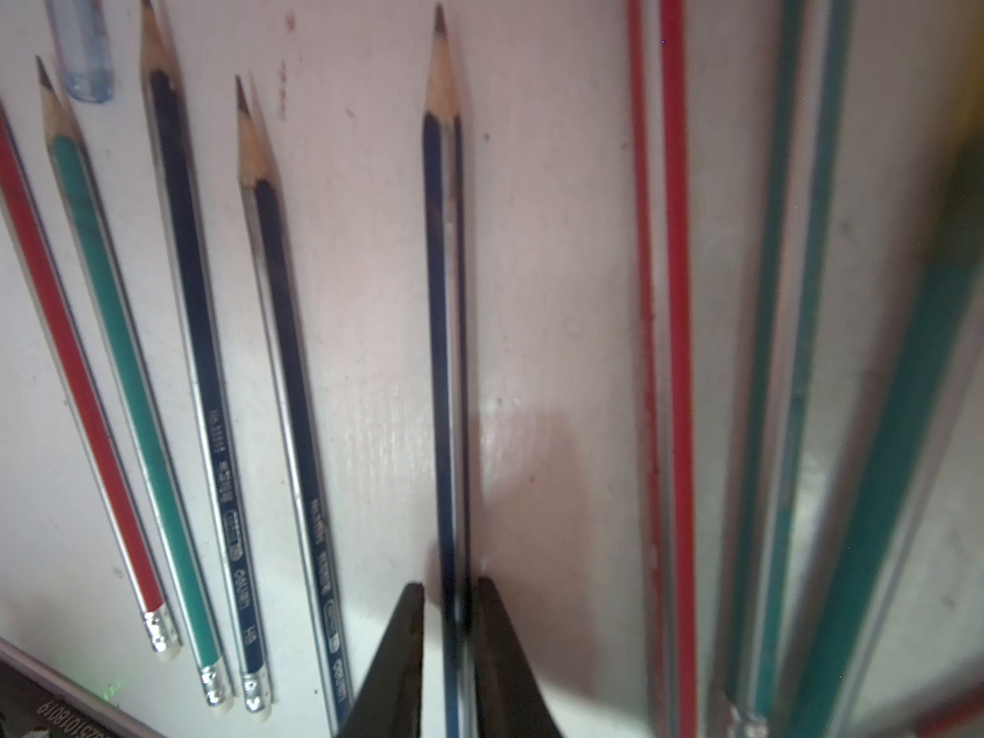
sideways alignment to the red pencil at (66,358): left: 0.12 m
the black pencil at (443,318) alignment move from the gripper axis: left: 0.00 m / up: 0.06 m
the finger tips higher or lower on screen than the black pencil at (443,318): lower
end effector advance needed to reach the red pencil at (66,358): 0.05 m
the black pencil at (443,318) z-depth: 0.08 m
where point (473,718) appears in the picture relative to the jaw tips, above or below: below
